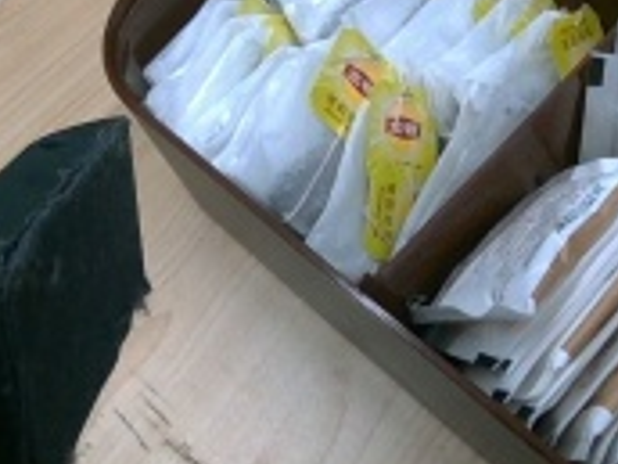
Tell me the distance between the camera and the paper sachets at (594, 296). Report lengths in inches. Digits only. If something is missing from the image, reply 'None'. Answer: 6.8
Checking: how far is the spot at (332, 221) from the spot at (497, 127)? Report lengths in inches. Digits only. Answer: 2.0
